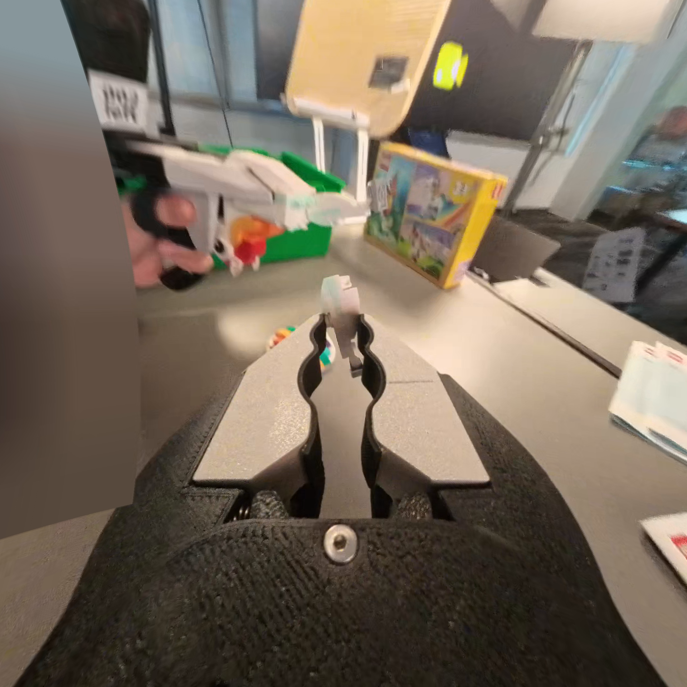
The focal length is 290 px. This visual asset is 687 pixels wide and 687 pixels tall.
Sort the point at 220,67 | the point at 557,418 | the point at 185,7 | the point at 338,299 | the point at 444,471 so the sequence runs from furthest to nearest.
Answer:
the point at 220,67 > the point at 185,7 > the point at 557,418 > the point at 338,299 > the point at 444,471

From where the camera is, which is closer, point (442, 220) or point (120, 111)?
point (120, 111)

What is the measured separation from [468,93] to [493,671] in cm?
207.0

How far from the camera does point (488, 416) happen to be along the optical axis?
8.0cm

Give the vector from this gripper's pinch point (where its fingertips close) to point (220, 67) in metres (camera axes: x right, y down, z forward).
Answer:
(-0.906, -2.020, 1.967)

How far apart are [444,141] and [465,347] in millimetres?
1674

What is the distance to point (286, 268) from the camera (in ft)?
1.295

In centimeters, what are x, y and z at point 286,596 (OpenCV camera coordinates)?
(-0.9, 3.9, 4.4)

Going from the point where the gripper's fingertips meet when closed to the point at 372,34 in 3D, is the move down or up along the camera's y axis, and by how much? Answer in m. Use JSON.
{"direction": "up", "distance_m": 0.470}

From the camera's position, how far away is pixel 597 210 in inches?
171.87

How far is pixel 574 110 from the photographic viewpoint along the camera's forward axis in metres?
3.601

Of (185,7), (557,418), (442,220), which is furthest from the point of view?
(185,7)

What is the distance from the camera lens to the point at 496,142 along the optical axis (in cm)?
341.1

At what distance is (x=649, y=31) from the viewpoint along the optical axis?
433 mm

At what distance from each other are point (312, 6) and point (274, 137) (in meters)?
2.349

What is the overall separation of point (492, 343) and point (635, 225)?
571.5 cm

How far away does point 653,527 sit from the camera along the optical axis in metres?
0.183

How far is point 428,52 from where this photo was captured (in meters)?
0.396

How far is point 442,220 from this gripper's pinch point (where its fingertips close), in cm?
29.8

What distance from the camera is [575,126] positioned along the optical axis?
3753mm

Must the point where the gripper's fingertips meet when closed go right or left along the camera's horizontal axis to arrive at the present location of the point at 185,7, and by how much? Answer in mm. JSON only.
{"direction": "left", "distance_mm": 1025}

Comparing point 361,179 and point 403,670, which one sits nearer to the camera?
point 403,670

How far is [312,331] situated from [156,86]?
2858 millimetres

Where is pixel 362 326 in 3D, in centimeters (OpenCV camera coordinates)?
(0.8, -0.8, 12.5)

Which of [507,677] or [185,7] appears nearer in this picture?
[507,677]

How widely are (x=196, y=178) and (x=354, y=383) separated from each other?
183 mm

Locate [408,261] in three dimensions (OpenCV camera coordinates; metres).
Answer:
(0.100, -0.126, 0.446)
